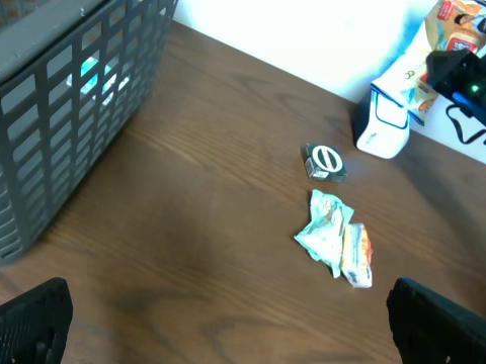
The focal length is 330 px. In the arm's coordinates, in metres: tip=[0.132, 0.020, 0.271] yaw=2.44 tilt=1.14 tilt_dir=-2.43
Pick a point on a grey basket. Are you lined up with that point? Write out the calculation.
Grey basket: pixel (18, 107)
Spot straight below the gripper: below the image
Gap right in the image ≈ -0.102 m
Gap up in the image ≈ 0.109 m
Image right, in the arm's axes = (cos(yaw), sin(yaw)) = (cos(2.44), sin(2.44)) = (-0.764, 0.645)
Image up, in the arm's axes = (-sin(yaw), cos(yaw)) = (-0.645, -0.764)
Move = gap right · image right + gap up · image up = -0.102 · (-0.764, 0.645) + 0.109 · (-0.645, -0.764) = (0.008, -0.149) m
New position = tip + move = (0.132, 0.020) + (0.008, -0.149) = (0.140, -0.129) m
Length of the move = √(0.008² + (-0.149)²) = 0.149 m
Lined up (within 0.02 m)? 0.149 ≥ 0.02, so no
